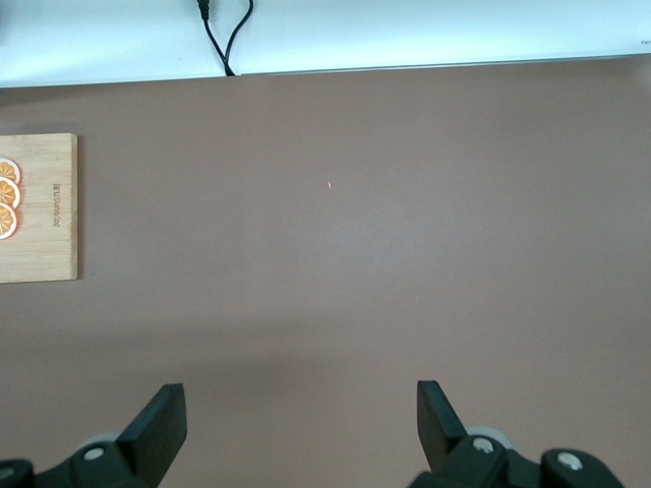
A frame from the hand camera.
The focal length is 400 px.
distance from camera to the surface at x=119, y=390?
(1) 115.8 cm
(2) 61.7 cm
2
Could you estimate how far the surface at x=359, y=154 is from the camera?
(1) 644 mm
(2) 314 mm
1
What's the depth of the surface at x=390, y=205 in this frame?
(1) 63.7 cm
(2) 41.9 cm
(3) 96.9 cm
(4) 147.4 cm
1
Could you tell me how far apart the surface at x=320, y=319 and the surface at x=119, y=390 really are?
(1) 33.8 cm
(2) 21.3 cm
1
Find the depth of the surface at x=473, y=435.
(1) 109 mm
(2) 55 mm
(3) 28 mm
1
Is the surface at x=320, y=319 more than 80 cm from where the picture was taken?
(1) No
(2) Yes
1
